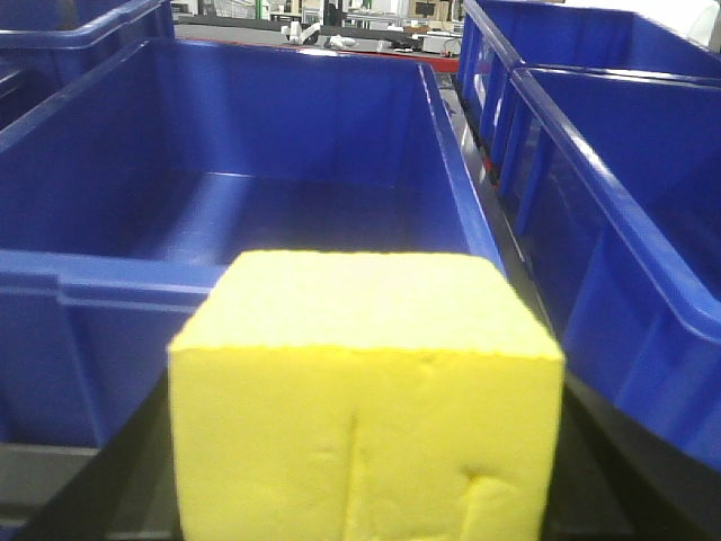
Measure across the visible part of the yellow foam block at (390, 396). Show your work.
Actual span ≈ 5.2 cm
Edges: (170, 396), (559, 396)
Span in pixels = 559 - 170 = 389 px
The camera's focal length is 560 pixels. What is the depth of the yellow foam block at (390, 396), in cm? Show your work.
Distance = focal length × actual span / span in pixels = 560 × 5.2 / 389 = 7.5 cm
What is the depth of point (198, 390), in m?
0.073
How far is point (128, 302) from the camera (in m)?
0.295
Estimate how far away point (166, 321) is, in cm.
29.9
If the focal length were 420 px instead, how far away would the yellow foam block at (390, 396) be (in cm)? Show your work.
Distance = focal length × actual span / span in pixels = 420 × 5.2 / 389 = 5.6 cm
